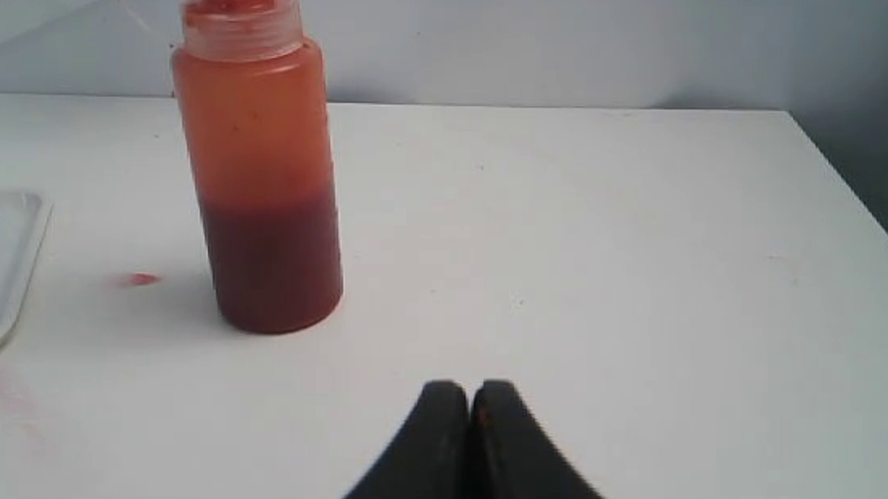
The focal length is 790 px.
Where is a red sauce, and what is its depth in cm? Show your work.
Location: (273, 256)
Endpoints: (213, 268), (339, 255)
Apparent size = sqrt((339 - 213)^2 + (268 - 255)^2) = 127 px
Real size: about 6.9 cm
Depth = focal length * real size / apparent size = 790 * 6.9 / 127 = 42.9 cm
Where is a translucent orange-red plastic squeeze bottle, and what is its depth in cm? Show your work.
Location: (248, 71)
Endpoints: (185, 133), (324, 112)
Apparent size = sqrt((324 - 185)^2 + (133 - 112)^2) = 141 px
Real size: about 6.8 cm
Depth = focal length * real size / apparent size = 790 * 6.8 / 141 = 38.1 cm
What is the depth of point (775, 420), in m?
0.389
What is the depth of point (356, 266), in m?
0.501
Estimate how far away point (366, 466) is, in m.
0.360
